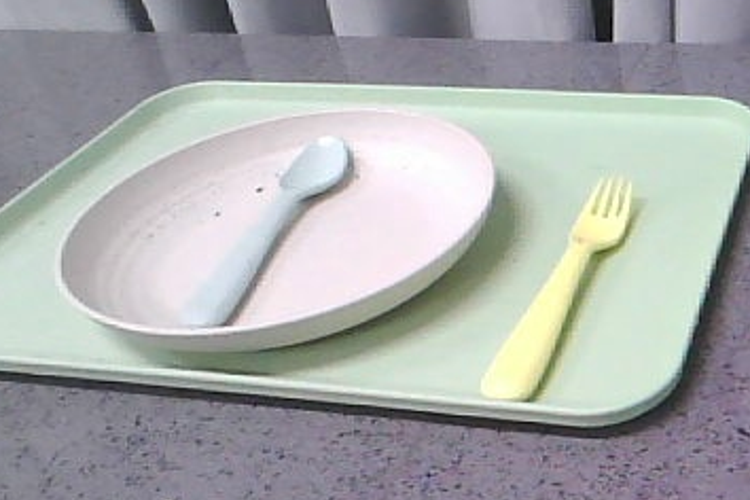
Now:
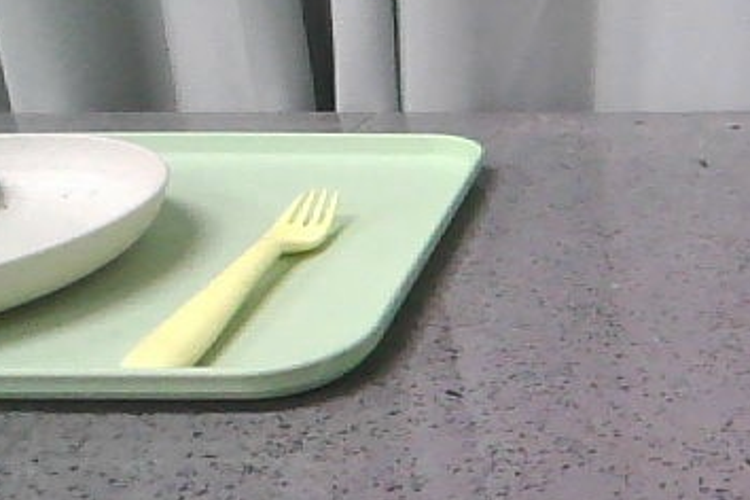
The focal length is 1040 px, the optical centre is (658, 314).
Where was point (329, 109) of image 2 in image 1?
[608, 37]
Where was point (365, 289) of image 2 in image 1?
[662, 298]
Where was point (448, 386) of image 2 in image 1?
[739, 423]
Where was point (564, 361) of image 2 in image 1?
out of view
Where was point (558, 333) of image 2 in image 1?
out of view
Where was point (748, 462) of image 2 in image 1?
out of view
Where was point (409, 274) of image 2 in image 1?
[702, 294]
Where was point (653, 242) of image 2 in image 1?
out of view
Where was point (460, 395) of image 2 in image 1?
out of view
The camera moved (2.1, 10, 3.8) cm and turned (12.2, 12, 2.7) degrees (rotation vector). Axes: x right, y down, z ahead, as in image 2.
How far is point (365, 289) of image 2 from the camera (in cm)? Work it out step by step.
In image 1: (662, 298)
Lens distortion: small
Without the rotation = (662, 298) rotated by (-12.2, -12, -2.7) degrees = (443, 530)
Parallax in y = 530 − 289 = 241 px
Pixels from centre = 530 − 314 = 216 px
Depth = (focal length × move down − pixels from centre × move ahead) / parallax = (1040 × 10 − 216 × 3.8) / 241 = (10400 − 820.8) / 241 = 9579.2 / 241 = 39.7 cm
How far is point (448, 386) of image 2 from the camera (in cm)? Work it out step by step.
In image 1: (739, 423)
Lens distortion: small
Without the rotation = (739, 423) rotated by (-12.2, -12, -2.7) degrees = (529, 659)
Parallax in y = 659 − 386 = 273 px
Pixels from centre = 659 − 314 = 345 px
Depth = (focal length × move down − pixels from centre × move ahead) / parallax = (1040 × 10 − 345 × 3.8) / 273 = (10400 − 1311) / 273 = 9089 / 273 = 33.3 cm
